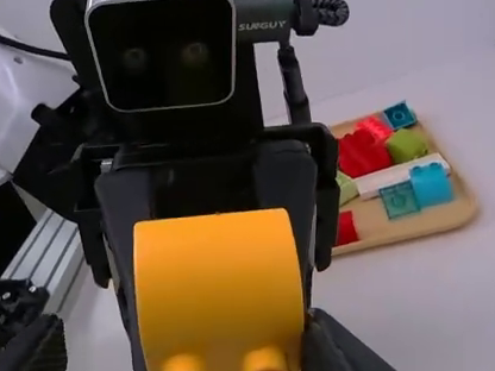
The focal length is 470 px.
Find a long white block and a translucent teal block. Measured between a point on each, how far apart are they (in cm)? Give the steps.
Long white block: at (398, 176), depth ≈ 51.4 cm
Translucent teal block: at (432, 184), depth ≈ 47.1 cm
Difference across the image ≈ 1.7 cm
Depth difference = 51.4 - 47.1 = 4.3 cm
Straight-line distance = √(difference across the image² + depth difference²) = √(1.7² + 4.3²) = 4.6 cm
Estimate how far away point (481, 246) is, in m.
0.411
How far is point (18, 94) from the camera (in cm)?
26.4
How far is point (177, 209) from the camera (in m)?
0.165
